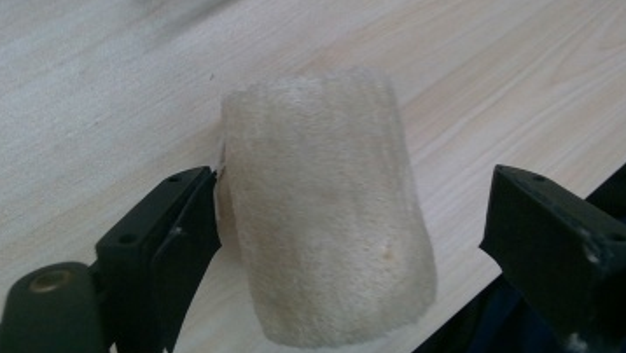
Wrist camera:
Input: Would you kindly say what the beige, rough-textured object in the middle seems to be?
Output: It looks like a loofah-style sponge or scrubbing pad.
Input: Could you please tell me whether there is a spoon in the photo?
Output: No, there is no spoon in view.
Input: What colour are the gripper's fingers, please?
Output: They are black.
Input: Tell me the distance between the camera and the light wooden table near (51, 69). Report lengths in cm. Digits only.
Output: 13.1
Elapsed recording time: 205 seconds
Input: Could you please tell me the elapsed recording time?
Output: 205 seconds
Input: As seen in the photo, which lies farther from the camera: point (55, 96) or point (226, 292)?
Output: point (226, 292)
